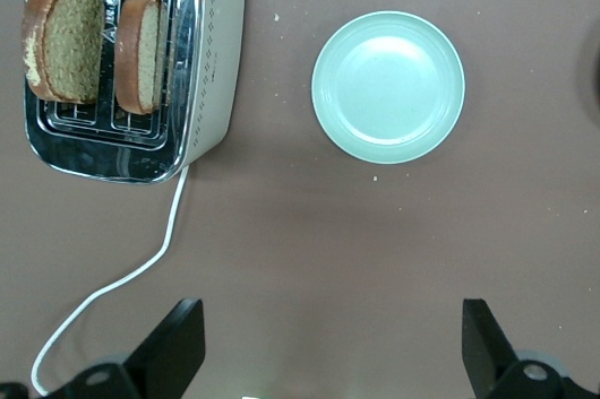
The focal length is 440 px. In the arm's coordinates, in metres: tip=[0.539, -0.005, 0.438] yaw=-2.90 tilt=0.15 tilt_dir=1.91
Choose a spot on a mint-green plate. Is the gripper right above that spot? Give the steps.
Mint-green plate: at (387, 87)
Going straight down, the gripper lands at: (350, 113)
Gap right in the picture ≈ 0.052 m
Gap up in the picture ≈ 0.034 m
Picture right, in the arm's axes = (cos(yaw), sin(yaw)) = (cos(-2.90), sin(-2.90)) = (-0.971, -0.239)
Picture up, in the arm's axes = (-sin(yaw), cos(yaw)) = (0.239, -0.971)
Move = gap right × picture right + gap up × picture up = 0.052 × (-0.971, -0.239) + 0.034 × (0.239, -0.971) = (-0.042, -0.045) m
Goal = tip + move = (0.539, -0.005) + (-0.042, -0.045) = (0.497, -0.050) m
Distance to move = √((-0.042)² + (-0.045)²) = 0.062 m
Lined up (within 0.02 m)? 0.062 ≥ 0.02, so no
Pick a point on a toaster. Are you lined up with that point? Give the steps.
Toaster: at (213, 2)
Going straight down, the gripper lands at: (350, 113)
Gap right in the picture ≈ -0.129 m
Gap up in the picture ≈ 0.135 m
Picture right, in the arm's axes = (cos(yaw), sin(yaw)) = (cos(-2.90), sin(-2.90)) = (-0.971, -0.239)
Picture up, in the arm's axes = (-sin(yaw), cos(yaw)) = (0.239, -0.971)
Move = gap right × picture right + gap up × picture up = -0.129 × (-0.971, -0.239) + 0.135 × (0.239, -0.971) = (0.158, -0.100) m
Goal = tip + move = (0.539, -0.005) + (0.158, -0.100) = (0.697, -0.105) m
Distance to move = √(0.158² + (-0.100)²) = 0.187 m
Lined up (within 0.02 m)? 0.187 ≥ 0.02, so no
